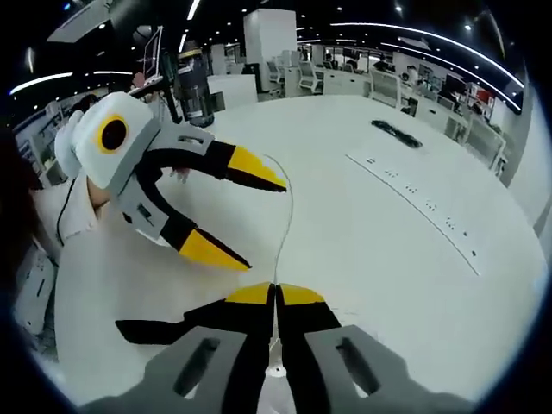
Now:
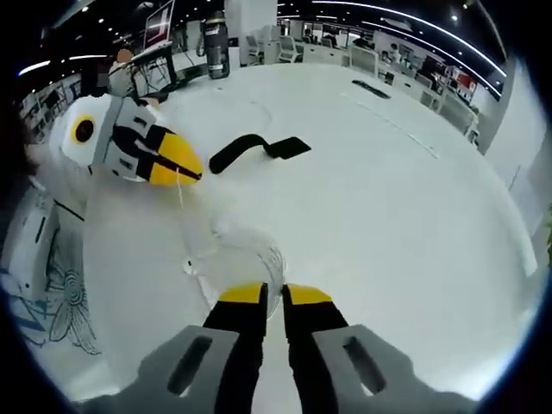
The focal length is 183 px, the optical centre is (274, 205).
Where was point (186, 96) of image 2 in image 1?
hidden
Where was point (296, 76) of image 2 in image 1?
[296, 121]
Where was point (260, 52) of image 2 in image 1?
[281, 78]
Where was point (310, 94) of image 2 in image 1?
[304, 162]
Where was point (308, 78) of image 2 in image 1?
[312, 123]
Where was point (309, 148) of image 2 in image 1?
hidden
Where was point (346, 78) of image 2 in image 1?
[364, 118]
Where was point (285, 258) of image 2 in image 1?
out of view
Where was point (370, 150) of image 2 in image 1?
[367, 317]
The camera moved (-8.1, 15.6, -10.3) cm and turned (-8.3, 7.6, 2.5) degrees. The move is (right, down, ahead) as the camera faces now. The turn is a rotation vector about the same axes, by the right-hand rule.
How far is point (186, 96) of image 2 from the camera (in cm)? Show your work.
In image 1: hidden, so can't triangulate
Estimated depth ≈ 37.0 cm
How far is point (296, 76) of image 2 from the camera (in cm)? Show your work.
In image 1: (296, 121)
Lens distortion: too large to triangulate
Estimated depth ≈ 49.2 cm
